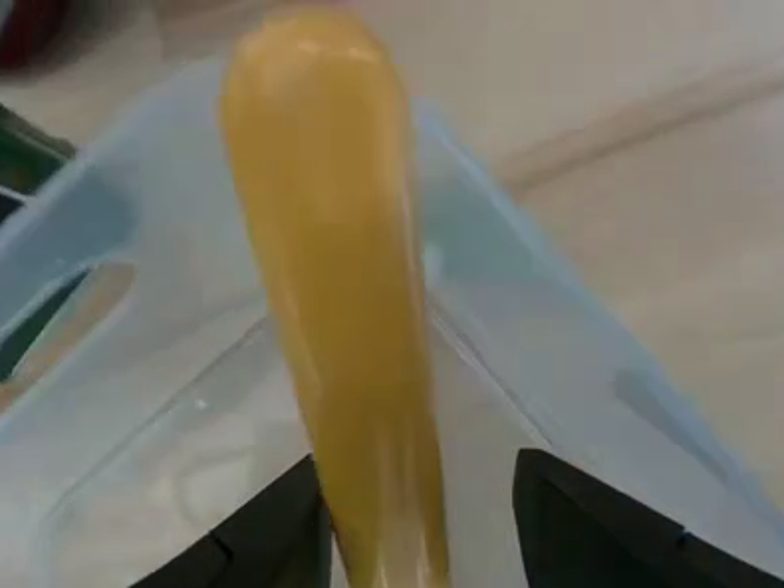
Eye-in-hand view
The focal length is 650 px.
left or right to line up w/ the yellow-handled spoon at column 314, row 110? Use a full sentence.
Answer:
To reach the yellow-handled spoon at column 314, row 110, the hand has to go left.
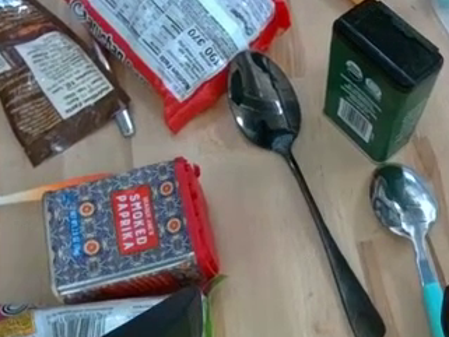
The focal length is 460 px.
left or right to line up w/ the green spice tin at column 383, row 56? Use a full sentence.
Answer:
To reach the green spice tin at column 383, row 56, the hand has to go right.
